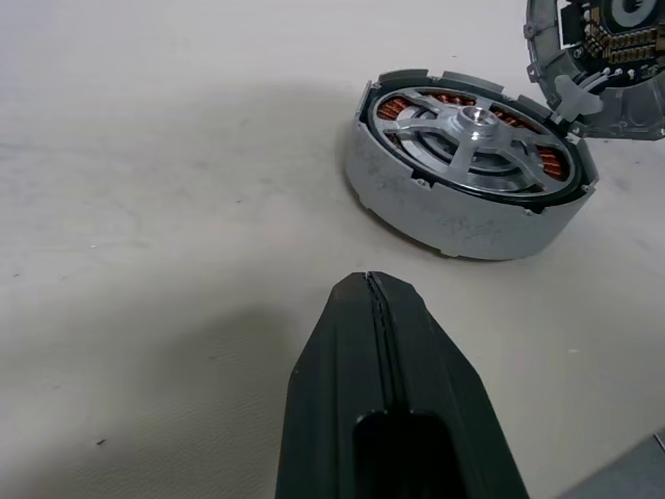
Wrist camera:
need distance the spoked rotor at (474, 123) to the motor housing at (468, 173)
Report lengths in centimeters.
The real-world distance between the spoked rotor at (474, 123) and the motor housing at (468, 173) is approximately 2.6 centimeters.
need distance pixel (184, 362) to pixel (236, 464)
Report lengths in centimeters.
The real-world distance between pixel (184, 362) and pixel (236, 464) is approximately 3.0 centimeters.
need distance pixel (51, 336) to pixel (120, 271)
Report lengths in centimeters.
The real-world distance between pixel (51, 336) and pixel (120, 271) is approximately 2.6 centimeters.
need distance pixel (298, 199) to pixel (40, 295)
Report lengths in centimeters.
The real-world distance between pixel (298, 199) and pixel (40, 295) is approximately 9.1 centimeters.
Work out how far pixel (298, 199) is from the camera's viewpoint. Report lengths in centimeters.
Pixel (298, 199) appears at a camera distance of 16.4 centimeters.
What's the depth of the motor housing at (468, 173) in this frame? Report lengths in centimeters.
From the viewpoint of this photo, the motor housing at (468, 173) is 14.7 centimeters away.
